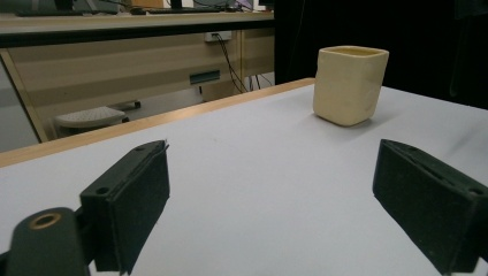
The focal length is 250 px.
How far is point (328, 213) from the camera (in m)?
0.232
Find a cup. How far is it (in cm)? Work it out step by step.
Position in the image: (351, 66)
Edge pixels: (316, 81), (379, 89)
Apparent size = √((379 − 316)² + (89 − 81)²) = 64 px
Real size ≈ 9.3 cm
Depth = focal length × real size / apparent size = 250 × 9.3 / 64 = 36.3 cm
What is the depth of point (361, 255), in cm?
19.2
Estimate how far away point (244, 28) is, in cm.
128.2
